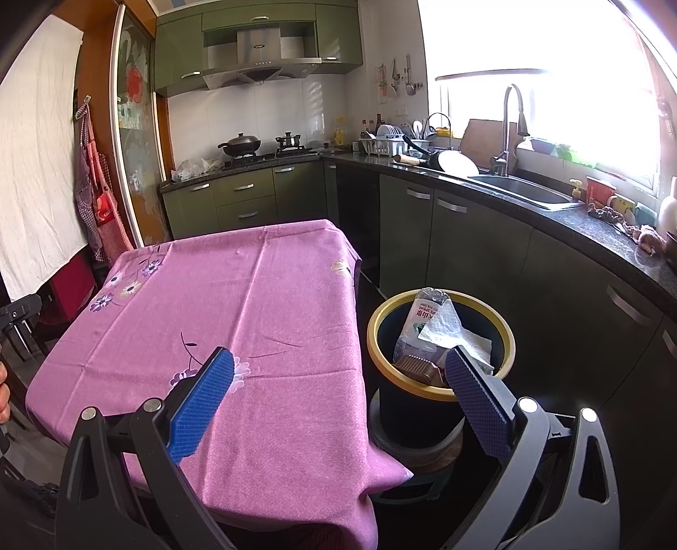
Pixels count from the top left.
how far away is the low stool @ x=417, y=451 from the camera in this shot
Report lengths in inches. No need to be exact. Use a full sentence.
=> The low stool @ x=417, y=451 is at a depth of 16 inches.
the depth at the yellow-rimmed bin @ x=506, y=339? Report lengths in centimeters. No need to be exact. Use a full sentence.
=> The distance from the camera to the yellow-rimmed bin @ x=506, y=339 is 34 centimeters.
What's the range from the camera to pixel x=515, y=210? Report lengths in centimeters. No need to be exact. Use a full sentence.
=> From the lens, pixel x=515, y=210 is about 51 centimeters away.
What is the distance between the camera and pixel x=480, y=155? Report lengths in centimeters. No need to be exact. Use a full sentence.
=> From the viewpoint of this photo, pixel x=480, y=155 is 102 centimeters away.
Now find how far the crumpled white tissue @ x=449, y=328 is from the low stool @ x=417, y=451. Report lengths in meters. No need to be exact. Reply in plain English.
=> Straight-line distance, the low stool @ x=417, y=451 to the crumpled white tissue @ x=449, y=328: 0.26 meters.
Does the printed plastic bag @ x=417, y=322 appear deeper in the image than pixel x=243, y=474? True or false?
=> True
